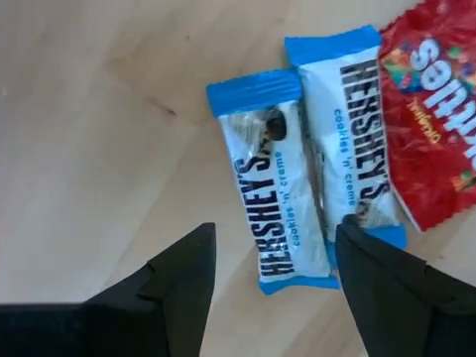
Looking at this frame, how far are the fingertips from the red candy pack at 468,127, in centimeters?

Close to 8.6 cm.

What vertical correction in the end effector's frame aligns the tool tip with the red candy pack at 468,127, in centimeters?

The gripper should go 3.3 cm up.

